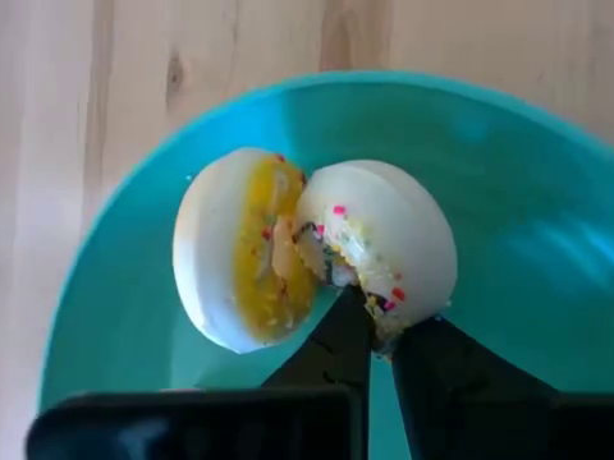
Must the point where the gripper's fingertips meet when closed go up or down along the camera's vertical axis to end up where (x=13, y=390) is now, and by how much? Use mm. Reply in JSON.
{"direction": "down", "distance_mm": 52}

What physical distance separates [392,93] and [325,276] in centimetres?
4.9

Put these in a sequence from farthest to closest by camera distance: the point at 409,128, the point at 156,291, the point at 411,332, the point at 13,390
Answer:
1. the point at 13,390
2. the point at 156,291
3. the point at 409,128
4. the point at 411,332

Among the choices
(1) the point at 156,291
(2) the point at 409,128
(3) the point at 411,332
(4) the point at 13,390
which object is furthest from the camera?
(4) the point at 13,390

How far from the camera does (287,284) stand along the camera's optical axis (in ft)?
0.326

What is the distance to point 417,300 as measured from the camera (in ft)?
0.272

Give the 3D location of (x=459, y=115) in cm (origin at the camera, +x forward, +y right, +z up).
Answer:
(10.0, 3.8, 2.8)

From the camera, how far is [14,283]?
19.8cm

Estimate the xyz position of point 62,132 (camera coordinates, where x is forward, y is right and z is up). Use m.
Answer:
(0.187, -0.104, 0.042)

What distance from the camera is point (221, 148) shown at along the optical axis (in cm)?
11.8

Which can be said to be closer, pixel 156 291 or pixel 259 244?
pixel 259 244

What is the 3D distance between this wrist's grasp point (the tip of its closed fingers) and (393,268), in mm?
28

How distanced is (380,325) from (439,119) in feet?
0.177

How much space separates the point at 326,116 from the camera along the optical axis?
0.110 metres

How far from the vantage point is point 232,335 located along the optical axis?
94 mm

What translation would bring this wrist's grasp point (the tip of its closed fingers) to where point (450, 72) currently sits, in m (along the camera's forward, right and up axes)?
(0.002, 0.019, 0.063)

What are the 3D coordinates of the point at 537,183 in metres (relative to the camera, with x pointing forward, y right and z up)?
(0.095, 0.056, 0.011)

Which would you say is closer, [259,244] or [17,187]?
[259,244]

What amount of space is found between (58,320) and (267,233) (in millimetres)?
76

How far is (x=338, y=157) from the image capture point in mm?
115

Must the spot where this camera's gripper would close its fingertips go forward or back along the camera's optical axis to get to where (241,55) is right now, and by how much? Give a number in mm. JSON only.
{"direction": "forward", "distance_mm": 36}

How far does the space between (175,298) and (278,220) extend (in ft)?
0.187

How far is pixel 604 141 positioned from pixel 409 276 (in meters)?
0.059

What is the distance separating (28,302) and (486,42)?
208 millimetres

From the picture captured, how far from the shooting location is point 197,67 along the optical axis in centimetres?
15.3

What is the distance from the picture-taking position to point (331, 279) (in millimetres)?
98
